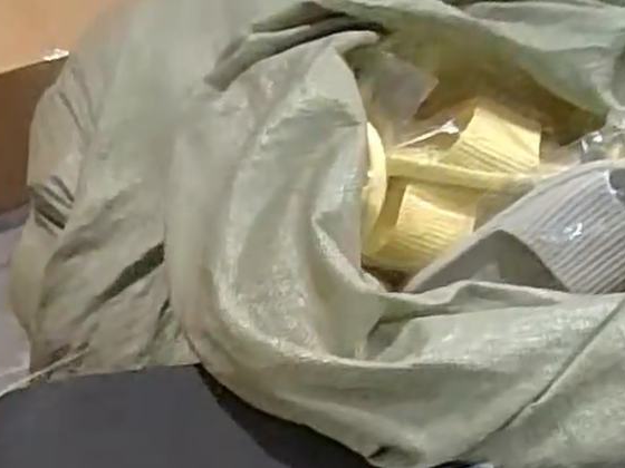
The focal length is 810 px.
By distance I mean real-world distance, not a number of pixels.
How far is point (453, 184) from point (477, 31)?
0.522 ft

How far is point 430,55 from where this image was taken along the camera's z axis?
84.7 centimetres

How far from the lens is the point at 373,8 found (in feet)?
2.613

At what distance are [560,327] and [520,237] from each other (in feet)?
0.600

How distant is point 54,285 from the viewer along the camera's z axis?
907 mm

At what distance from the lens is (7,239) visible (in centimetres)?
158.3

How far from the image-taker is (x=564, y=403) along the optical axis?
557mm

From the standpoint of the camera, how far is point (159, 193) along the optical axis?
2.893 ft

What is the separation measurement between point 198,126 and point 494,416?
1.282 feet

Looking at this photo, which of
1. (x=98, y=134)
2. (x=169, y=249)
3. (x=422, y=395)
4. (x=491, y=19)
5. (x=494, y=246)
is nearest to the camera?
(x=422, y=395)

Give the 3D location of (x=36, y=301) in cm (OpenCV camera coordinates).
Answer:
(-31.3, 7.7, 92.3)

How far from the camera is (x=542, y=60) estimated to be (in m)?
0.840

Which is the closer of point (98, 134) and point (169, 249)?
point (169, 249)

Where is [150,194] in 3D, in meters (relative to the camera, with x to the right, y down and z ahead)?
(-0.177, -0.043, 0.886)

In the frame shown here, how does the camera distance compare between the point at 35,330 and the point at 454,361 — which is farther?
the point at 35,330

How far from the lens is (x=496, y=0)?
0.841 metres

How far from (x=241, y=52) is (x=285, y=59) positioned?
0.247ft

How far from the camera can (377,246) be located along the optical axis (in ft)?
2.760

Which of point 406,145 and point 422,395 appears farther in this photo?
point 406,145

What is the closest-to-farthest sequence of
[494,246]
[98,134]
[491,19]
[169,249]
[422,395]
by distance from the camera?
[422,395], [169,249], [494,246], [491,19], [98,134]

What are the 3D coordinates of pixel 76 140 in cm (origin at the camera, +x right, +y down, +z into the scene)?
(-28.9, -11.4, 99.6)

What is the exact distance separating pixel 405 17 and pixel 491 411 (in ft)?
1.420

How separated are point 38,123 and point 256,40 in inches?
14.81
